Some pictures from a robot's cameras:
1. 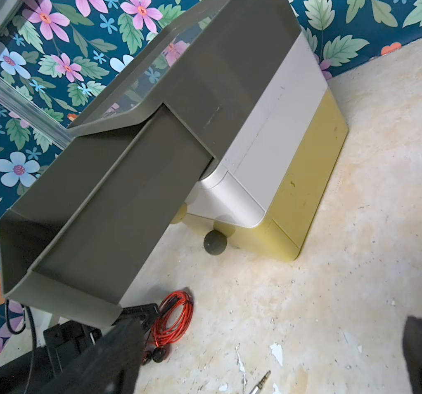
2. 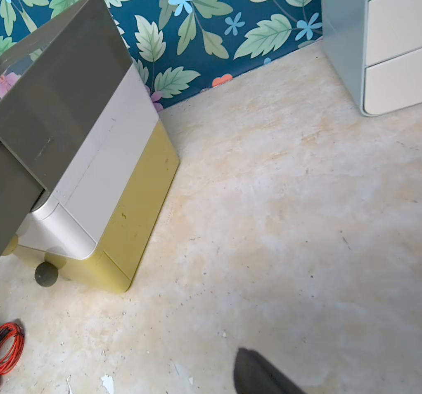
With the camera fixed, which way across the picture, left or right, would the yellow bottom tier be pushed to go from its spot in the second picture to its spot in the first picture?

Right.

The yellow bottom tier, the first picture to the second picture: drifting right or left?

Left.

